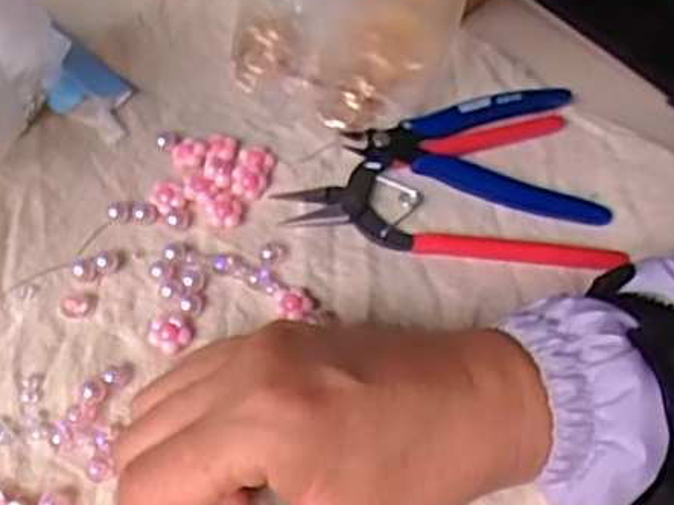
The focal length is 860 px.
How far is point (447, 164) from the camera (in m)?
0.389
